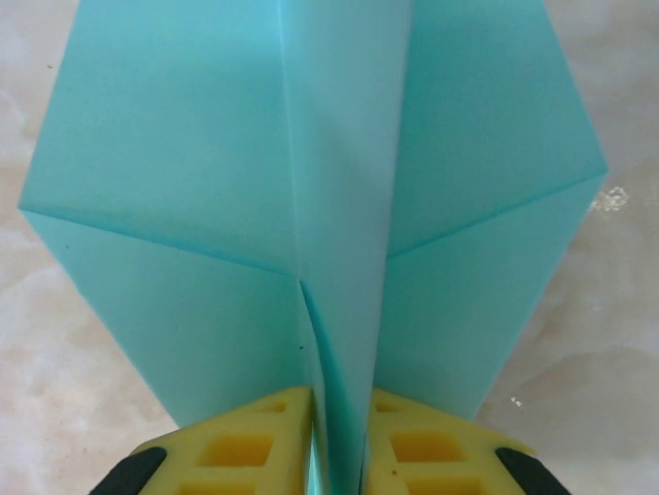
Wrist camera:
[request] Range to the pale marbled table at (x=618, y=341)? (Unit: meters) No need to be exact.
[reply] About 0.09 meters
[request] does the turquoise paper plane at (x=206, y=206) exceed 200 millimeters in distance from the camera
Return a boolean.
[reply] False
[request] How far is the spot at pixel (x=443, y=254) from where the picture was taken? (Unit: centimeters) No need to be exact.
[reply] About 9 centimeters
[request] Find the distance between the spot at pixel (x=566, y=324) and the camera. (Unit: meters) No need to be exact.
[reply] About 0.09 meters
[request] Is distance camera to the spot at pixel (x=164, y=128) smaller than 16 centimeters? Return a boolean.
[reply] True
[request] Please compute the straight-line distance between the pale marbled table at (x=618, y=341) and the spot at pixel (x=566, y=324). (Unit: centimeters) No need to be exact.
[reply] About 1 centimeter
